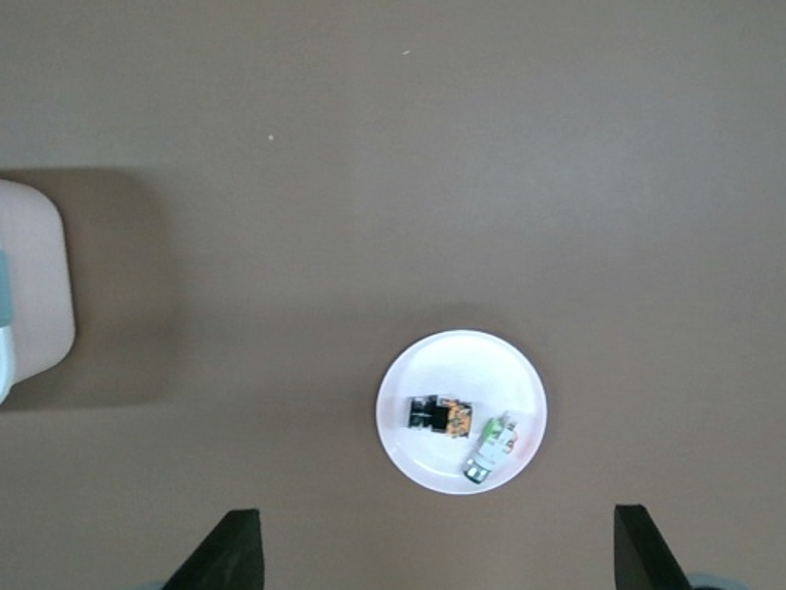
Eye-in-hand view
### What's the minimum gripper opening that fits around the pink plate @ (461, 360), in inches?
approx. 7.4 in

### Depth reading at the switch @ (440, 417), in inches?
approx. 25.2 in

